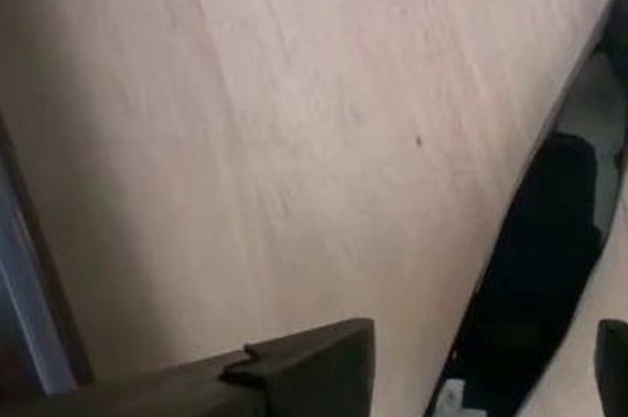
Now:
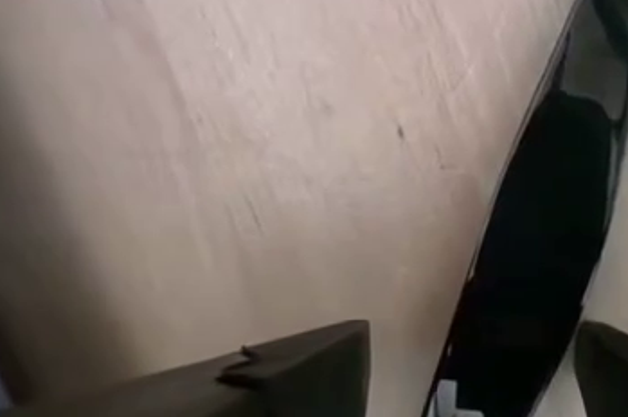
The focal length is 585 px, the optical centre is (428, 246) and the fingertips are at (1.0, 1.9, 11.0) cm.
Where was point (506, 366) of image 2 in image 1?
[505, 363]
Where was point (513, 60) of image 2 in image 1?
[520, 85]
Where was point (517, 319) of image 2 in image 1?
[513, 315]
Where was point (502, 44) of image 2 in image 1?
[511, 71]
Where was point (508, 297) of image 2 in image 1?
[510, 299]
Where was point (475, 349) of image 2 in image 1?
[479, 349]
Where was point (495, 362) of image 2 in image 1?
[496, 359]
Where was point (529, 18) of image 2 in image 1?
[536, 52]
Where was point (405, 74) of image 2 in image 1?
[427, 91]
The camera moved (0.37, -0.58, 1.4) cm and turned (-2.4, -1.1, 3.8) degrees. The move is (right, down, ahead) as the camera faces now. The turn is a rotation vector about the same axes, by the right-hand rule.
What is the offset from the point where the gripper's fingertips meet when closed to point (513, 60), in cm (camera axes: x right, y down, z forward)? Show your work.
Match in image 1: (520, 85)
Lens distortion: small
With the camera's turn undone = (520, 85) rotated by (2.4, 1.1, -3.8) degrees = (521, 52)
Parallax in x = 521 − 513 = 8 px, too small to triangulate
Depth ≈ 9.7 cm
Right of the camera = (x − centre x) × depth / focal length = (513 − 428) × 9.7 / 585 = 1.4 cm
Down from the camera = (y − centre y) × depth / focal length = (60 − 246) × 9.7 / 585 = -3.1 cm
From the fingertips = (right, down, depth) − fingertips = (1.4, -3.1, 9.7) − (1.0, 1.9, 11.0) = (0.4, -5.0, -1.3) cm
Between the fingers? no
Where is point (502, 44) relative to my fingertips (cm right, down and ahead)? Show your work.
Match in image 1: (511, 71)
Lens distortion: small, but the point shifts too little to triangulate reliably
Depth ≈ 9.6 cm
Right of the camera = (x − centre x) × depth / focal length = (502 − 428) × 9.6 / 585 = 1.2 cm
Down from the camera = (y − centre y) × depth / focal length = (44 − 246) × 9.6 / 585 = -3.3 cm
From the fingertips = (right, down, depth) − fingertips = (1.2, -3.3, 9.6) − (1.0, 1.9, 11.0) = (0.2, -5.2, -1.4) cm
Between the fingers? no
